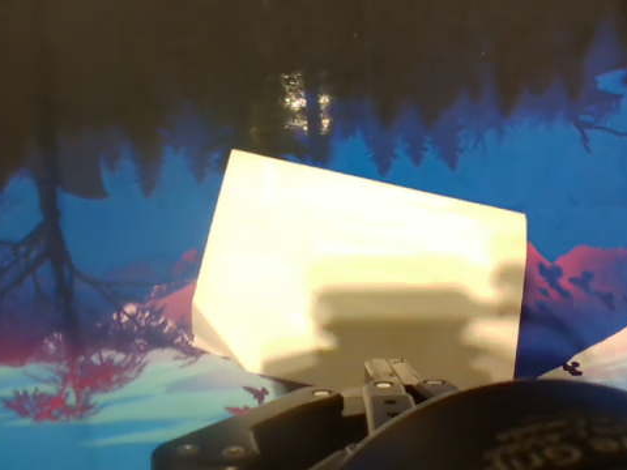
i need the depth for pixel (x=308, y=26)
41.2 cm
What is the depth value of pixel (x=45, y=93)?
41.3 cm
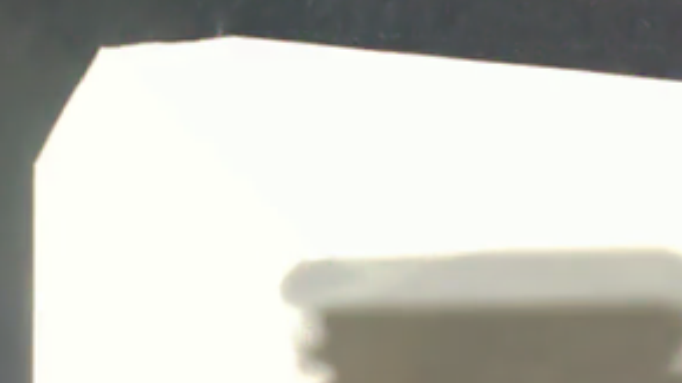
i need the depth for pixel (x=582, y=266)
29.6 cm
What is the depth value of pixel (x=210, y=311)?
29.2 cm
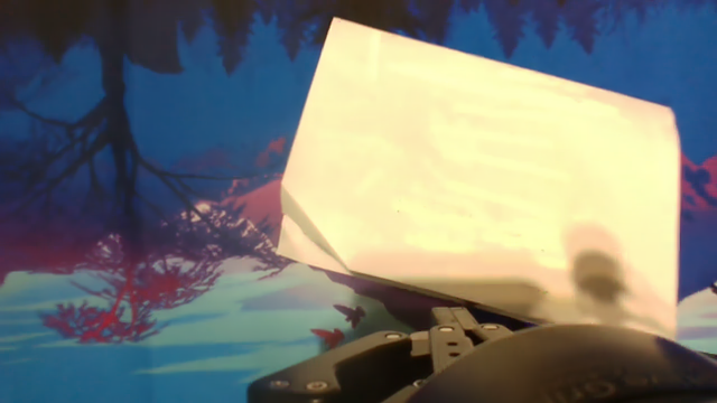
i need the depth for pixel (x=658, y=265)
27.1 cm
What is the depth value of pixel (x=523, y=254)?
26.4 cm
